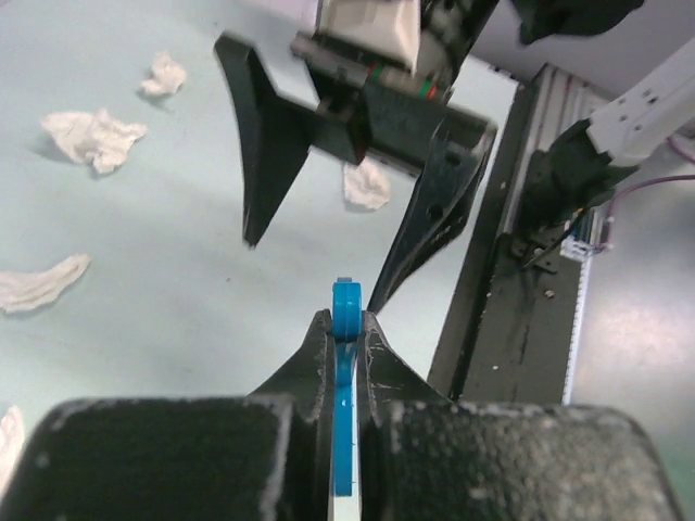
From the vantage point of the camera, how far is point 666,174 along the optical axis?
0.688 metres

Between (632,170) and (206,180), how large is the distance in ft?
1.603

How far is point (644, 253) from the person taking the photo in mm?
610

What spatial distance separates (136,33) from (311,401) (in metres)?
0.689

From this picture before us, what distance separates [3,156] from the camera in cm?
47.8

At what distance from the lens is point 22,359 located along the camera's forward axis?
1.317 feet

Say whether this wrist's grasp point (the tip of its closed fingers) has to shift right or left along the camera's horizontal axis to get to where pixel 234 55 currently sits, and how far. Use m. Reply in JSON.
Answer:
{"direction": "left", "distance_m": 0.054}

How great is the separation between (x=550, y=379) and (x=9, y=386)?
564mm

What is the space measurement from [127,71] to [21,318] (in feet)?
1.130

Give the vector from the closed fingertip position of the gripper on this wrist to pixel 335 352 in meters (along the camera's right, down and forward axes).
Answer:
(-0.002, 0.004, -0.046)

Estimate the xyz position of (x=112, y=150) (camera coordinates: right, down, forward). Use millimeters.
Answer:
(-281, -134, 494)

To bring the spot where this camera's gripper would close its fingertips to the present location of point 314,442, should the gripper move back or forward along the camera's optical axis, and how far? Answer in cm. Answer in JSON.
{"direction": "back", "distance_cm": 10.2}

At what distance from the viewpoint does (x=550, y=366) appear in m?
0.506

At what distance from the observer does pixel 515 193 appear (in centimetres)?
60.6

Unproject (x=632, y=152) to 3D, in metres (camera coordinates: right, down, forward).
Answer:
(0.294, -0.116, 0.438)

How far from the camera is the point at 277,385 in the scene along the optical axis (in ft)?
0.274

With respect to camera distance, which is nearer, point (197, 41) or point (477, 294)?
point (477, 294)

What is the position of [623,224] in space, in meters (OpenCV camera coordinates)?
(0.405, -0.059, 0.625)

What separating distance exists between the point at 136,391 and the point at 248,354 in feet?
0.364

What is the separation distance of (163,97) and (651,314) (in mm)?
713

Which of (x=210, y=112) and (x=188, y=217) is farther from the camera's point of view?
(x=210, y=112)

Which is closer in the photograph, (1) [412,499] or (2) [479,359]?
(1) [412,499]

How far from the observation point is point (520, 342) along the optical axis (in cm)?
51.2

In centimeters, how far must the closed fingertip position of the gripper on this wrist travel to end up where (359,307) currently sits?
2.7

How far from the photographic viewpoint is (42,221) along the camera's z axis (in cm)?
45.8

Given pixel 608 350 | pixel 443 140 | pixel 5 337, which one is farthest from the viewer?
pixel 608 350

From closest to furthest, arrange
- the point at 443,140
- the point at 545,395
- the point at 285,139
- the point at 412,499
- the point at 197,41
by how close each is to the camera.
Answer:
the point at 412,499
the point at 443,140
the point at 285,139
the point at 545,395
the point at 197,41
